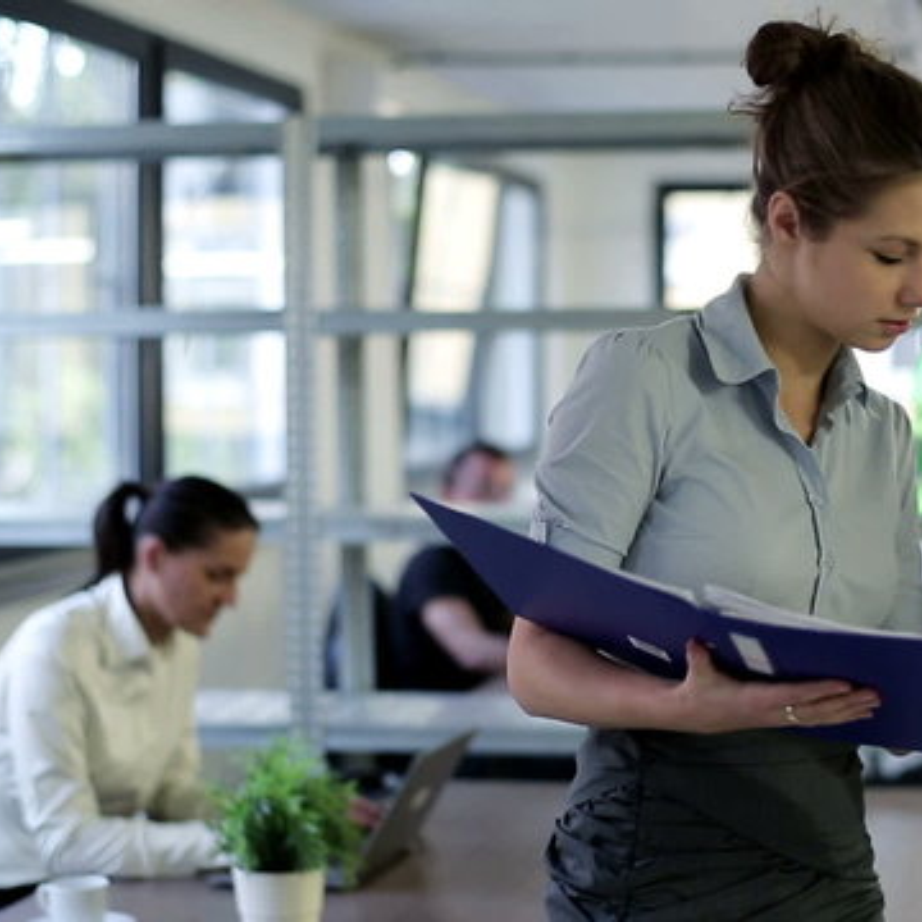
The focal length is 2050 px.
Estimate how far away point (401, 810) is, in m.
2.699
